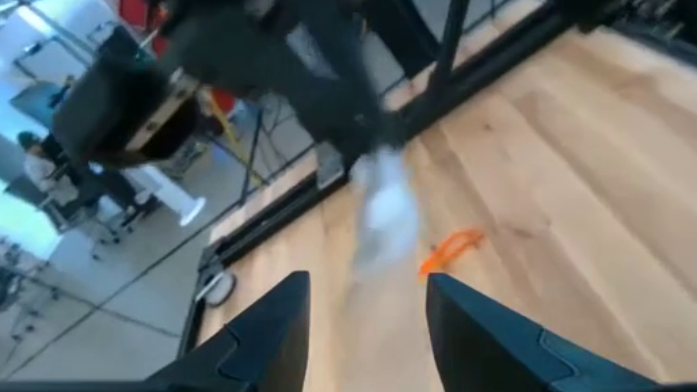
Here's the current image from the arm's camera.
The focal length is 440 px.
farther one between point (539, 117) and point (396, 338):
point (539, 117)
measured distance point (33, 324) to point (539, 117):
597.2 centimetres
point (655, 130) distance from point (12, 235):
577.6 centimetres
